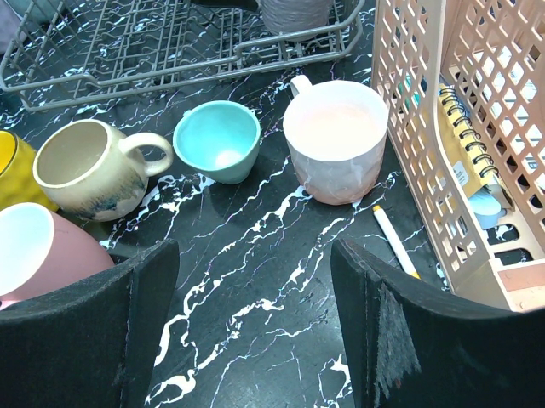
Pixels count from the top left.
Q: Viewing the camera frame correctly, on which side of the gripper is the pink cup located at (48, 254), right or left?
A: left
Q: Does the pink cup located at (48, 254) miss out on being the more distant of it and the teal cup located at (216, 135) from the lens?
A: yes
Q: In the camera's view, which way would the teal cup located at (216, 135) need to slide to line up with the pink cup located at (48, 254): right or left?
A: left
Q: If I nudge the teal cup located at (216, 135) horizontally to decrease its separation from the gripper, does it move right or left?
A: right
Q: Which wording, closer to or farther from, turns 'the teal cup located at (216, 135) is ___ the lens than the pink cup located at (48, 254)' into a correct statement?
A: farther from
